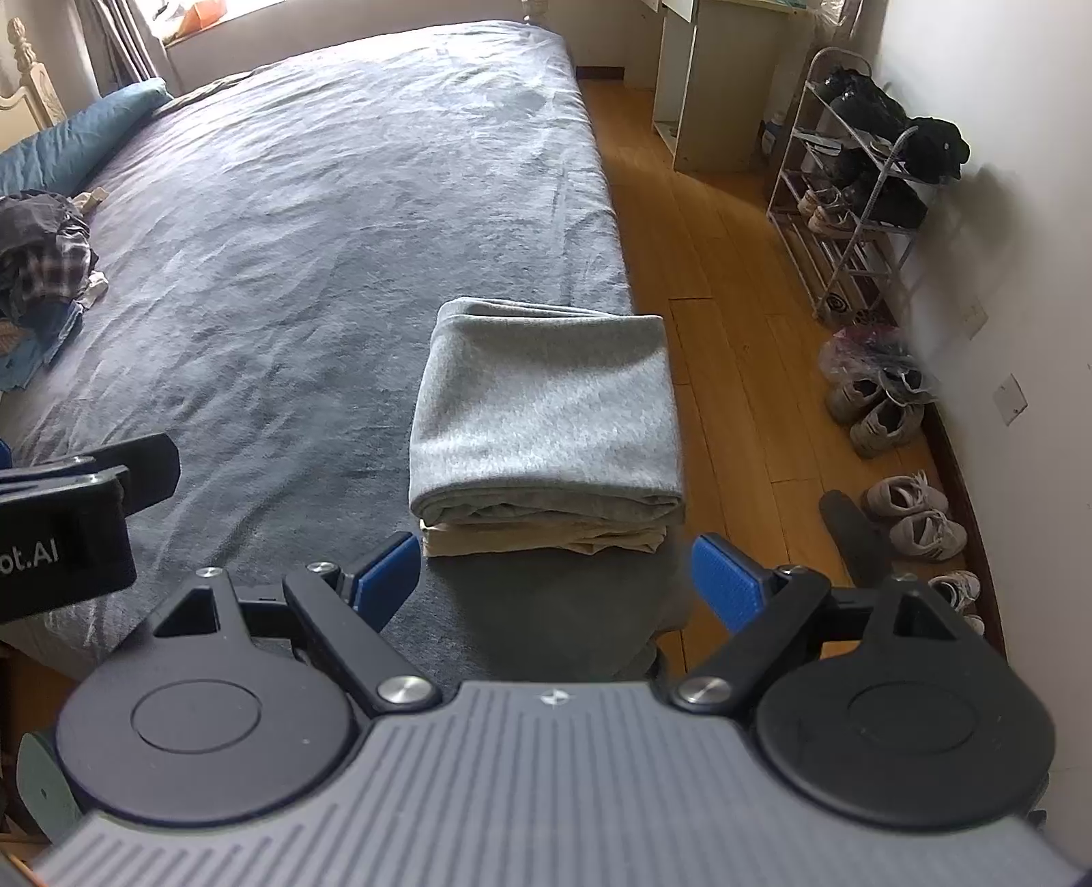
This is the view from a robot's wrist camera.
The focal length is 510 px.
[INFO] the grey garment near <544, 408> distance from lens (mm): 427
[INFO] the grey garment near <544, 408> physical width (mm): 221
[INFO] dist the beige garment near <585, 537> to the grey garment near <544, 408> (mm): 113
